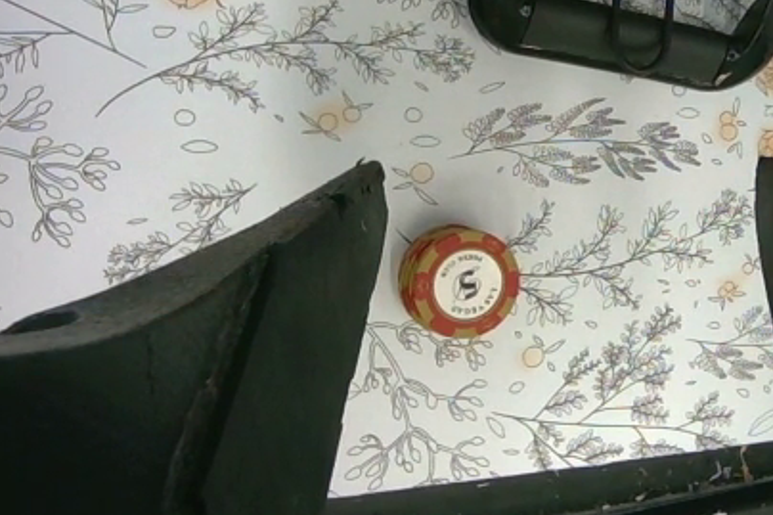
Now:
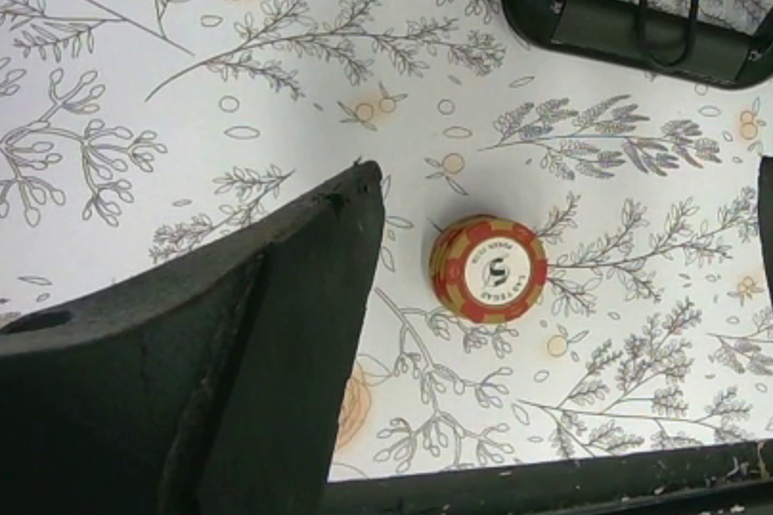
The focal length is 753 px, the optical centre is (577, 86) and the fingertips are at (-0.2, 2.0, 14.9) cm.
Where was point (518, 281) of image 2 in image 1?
[489, 293]
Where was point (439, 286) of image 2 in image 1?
[407, 300]
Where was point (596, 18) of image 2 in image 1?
[567, 20]
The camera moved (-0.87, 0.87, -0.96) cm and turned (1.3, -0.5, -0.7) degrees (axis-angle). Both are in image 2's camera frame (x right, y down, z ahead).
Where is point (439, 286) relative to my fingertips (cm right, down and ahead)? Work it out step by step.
In image 1: (407, 300)
Lens distortion: small
With the camera's turn undone = (407, 300) rotated by (-1.3, 0.5, 0.7) degrees = (410, 316)
Disparity in y = 316 - 286 = 30 px
Pixels from centre = 316 - 86 = 230 px
Depth = (focal length * move down - pixels from centre * move ahead) / disparity = (753 * 0.87 - 230 * (-0.96)) / 30 = (655.11 - (-220.8)) / 30 = 875.91 / 30 = 29.2 cm
Right of the camera = (x - centre x) * depth / focal length = (439 - 577) * 29.2 / 753 = -5.4 cm
Down from the camera = (y - centre y) * depth / focal length = (286 - 86) * 29.2 / 753 = 7.8 cm
Offset = (right, down, depth) - fingertips = (-5.4, 7.8, 29.2) - (-0.2, 2.0, 14.9) = (-5.2, 5.8, 14.3) cm
Between the fingers? no
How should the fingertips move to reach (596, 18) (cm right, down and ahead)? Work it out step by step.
In image 1: (567, 20)
Lens distortion: small
With the camera's turn undone = (567, 20) rotated by (-1.3, 0.5, 0.7) degrees = (574, 37)
Disparity in x = 574 - 596 = -22 px
Pixels from centre = 574 - 577 = -3 px
Depth = (focal length * move right - pixels from centre * move ahead) / disparity = (753 * (-0.87) - (-3) * (-0.96)) / (-22) = (-655.11 - 2.88) / (-22) = -657.99 / (-22) = 29.9 cm
Right of the camera = (x - centre x) * depth / focal length = (596 - 577) * 29.9 / 753 = 0.8 cm
Down from the camera = (y - centre y) * depth / focal length = (18 - 86) * 29.9 / 753 = -2.7 cm
Offset = (right, down, depth) - fingertips = (0.8, -2.7, 29.9) - (-0.2, 2.0, 14.9) = (1.0, -4.7, 15.0) cm
Between the fingers? no
